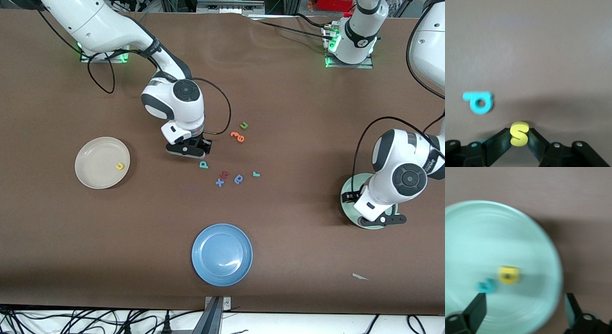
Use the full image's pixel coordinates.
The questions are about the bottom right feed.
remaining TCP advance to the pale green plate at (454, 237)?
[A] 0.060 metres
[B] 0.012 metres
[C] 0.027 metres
[A] 0.060 metres
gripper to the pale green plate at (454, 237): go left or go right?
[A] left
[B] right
[A] left
